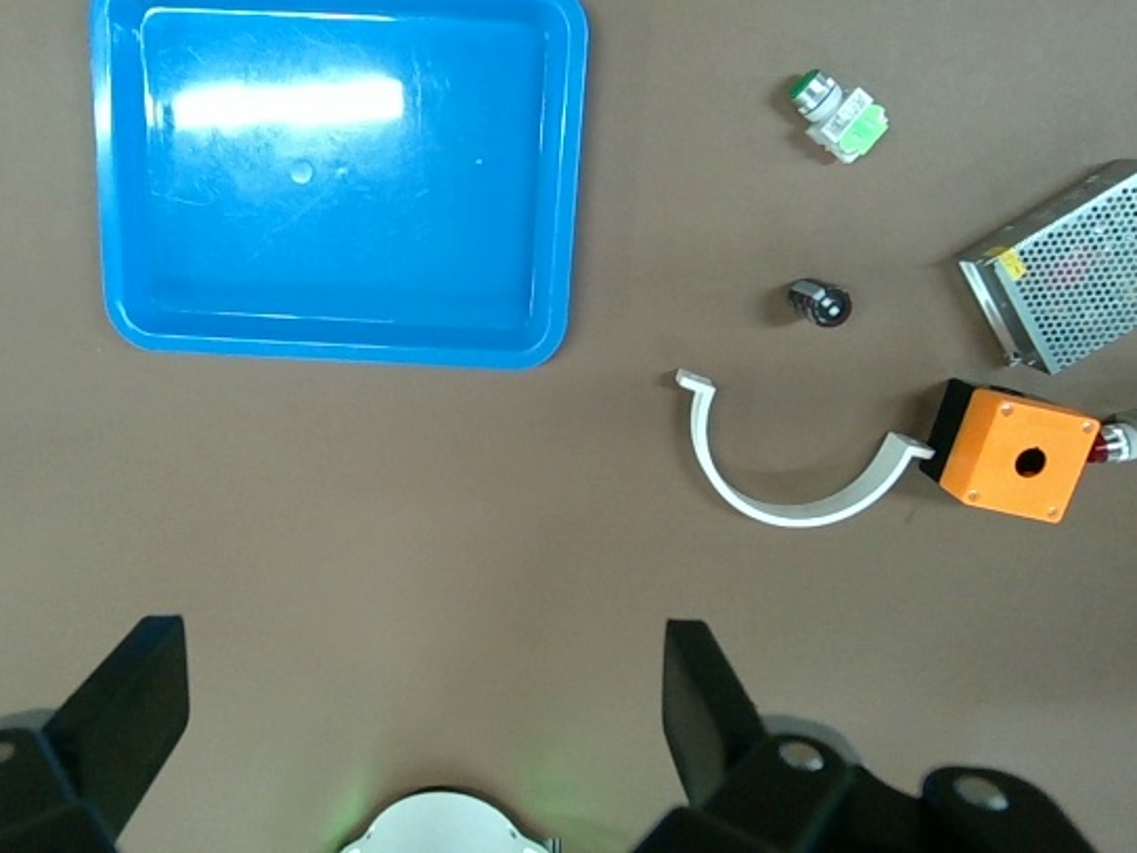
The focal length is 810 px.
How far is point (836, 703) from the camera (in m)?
0.671
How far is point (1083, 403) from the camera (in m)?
0.603
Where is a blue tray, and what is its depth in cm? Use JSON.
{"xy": [340, 149], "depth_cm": 58.0}
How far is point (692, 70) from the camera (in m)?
0.561
